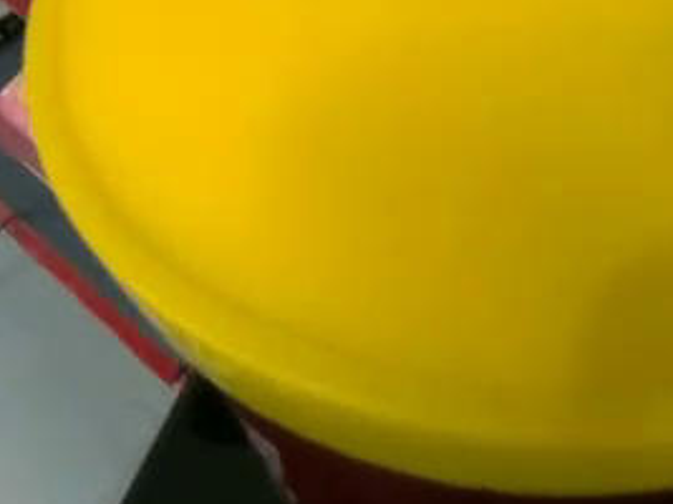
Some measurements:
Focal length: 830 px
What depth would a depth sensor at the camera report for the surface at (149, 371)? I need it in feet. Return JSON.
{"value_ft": 4.3}
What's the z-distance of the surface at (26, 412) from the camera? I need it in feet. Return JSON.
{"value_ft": 4.4}
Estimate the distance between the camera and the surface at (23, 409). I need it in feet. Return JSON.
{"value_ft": 4.4}
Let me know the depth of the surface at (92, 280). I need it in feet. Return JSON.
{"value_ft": 4.4}
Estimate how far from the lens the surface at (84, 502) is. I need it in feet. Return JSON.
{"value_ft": 4.1}
